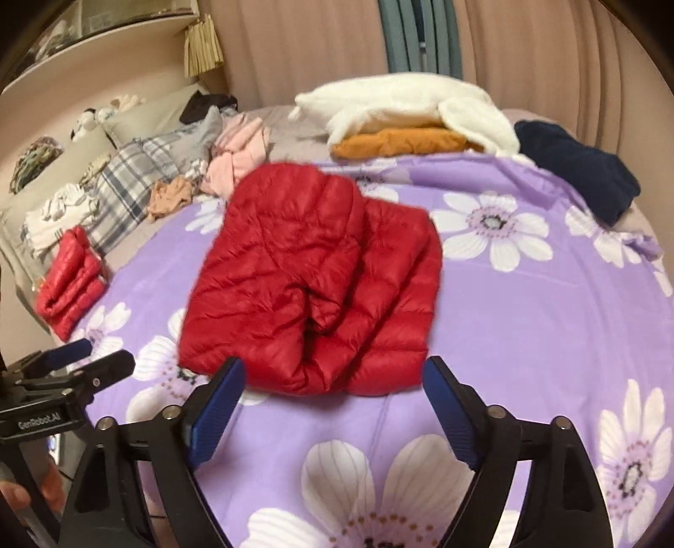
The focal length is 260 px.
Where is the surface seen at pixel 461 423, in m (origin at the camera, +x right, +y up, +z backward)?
(0.042, -0.045, -0.071)

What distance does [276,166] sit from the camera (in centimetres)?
26.2

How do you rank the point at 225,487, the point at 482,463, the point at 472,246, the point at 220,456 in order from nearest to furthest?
the point at 482,463 < the point at 225,487 < the point at 220,456 < the point at 472,246

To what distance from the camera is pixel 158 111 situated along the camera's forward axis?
34.12 inches

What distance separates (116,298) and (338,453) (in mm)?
549

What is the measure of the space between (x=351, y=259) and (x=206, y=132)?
2.263 ft

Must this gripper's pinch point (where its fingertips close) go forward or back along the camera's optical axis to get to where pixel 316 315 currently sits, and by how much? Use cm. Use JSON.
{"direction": "forward", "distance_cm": 6.5}

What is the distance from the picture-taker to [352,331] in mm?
201

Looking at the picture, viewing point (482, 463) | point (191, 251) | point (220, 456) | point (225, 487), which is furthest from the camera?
point (191, 251)

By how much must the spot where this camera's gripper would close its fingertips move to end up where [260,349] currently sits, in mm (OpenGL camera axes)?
(-53, -5, -38)

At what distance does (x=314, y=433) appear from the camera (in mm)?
212

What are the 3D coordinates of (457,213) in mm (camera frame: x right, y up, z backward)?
(223, 138, -426)

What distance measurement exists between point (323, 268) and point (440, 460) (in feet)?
0.641

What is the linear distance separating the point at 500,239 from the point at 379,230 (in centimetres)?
24.6

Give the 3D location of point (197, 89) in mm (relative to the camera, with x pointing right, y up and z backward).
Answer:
(-816, 1168, -1025)

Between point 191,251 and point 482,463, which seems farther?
point 191,251

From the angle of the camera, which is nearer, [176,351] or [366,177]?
[176,351]

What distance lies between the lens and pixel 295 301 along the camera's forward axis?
19.1 cm

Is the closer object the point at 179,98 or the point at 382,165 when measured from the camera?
the point at 382,165

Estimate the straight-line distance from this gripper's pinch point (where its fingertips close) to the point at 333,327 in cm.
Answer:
7.4

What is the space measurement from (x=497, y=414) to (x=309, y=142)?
2.456 feet

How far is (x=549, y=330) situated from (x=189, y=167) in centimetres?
89.8

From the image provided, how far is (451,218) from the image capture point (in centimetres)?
41.7

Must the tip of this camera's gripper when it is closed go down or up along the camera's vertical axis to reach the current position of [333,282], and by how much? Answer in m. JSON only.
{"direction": "up", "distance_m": 0.041}

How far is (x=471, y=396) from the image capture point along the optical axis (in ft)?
0.249

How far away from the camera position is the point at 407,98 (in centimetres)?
45.2

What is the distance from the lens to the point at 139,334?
1.098 ft
